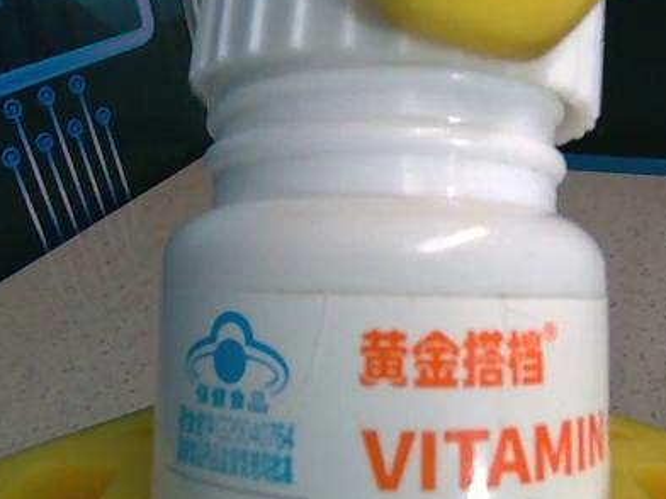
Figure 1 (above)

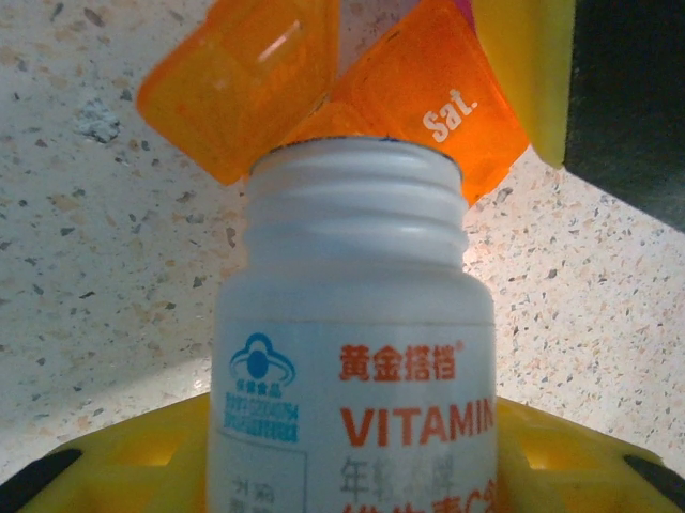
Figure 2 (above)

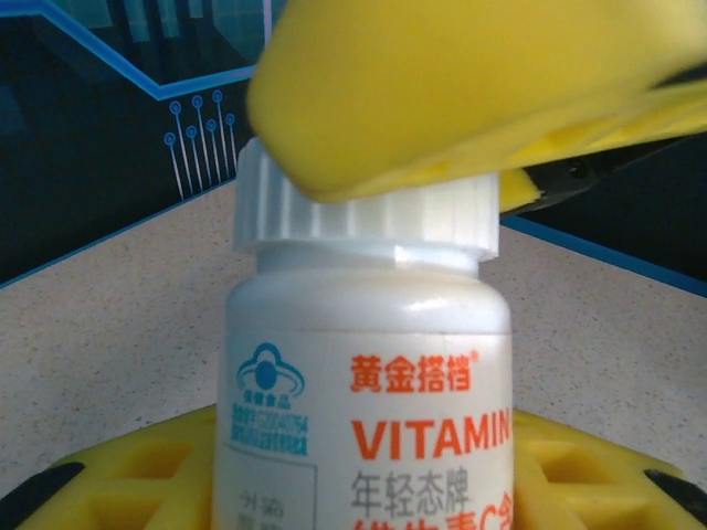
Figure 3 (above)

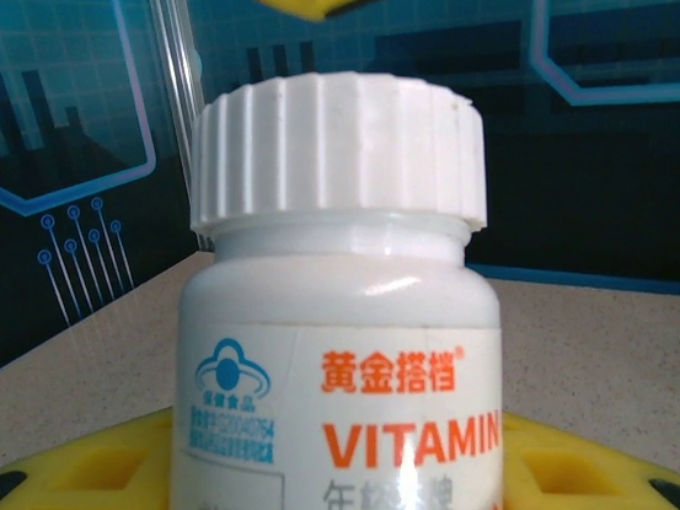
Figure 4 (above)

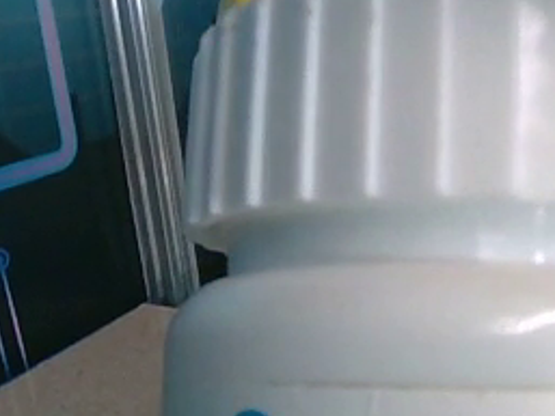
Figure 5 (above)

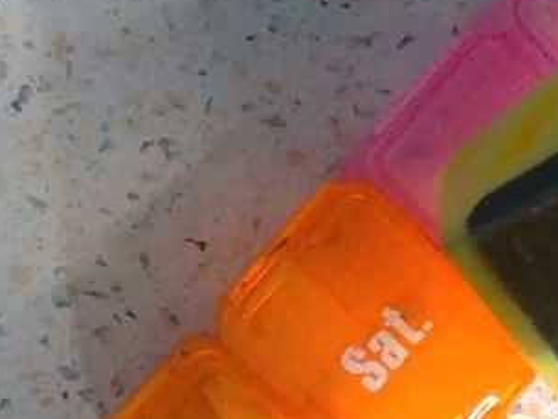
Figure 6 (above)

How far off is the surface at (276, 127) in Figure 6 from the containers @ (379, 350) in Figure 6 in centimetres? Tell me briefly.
Estimated: 4.1 centimeters.
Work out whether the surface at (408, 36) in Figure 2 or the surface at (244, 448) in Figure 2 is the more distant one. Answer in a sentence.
It's the surface at (408, 36) in Figure 2.
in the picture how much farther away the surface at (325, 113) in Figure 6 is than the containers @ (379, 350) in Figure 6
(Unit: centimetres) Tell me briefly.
Around 2.5 centimeters, I think.
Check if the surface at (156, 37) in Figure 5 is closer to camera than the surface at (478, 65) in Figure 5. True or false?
false
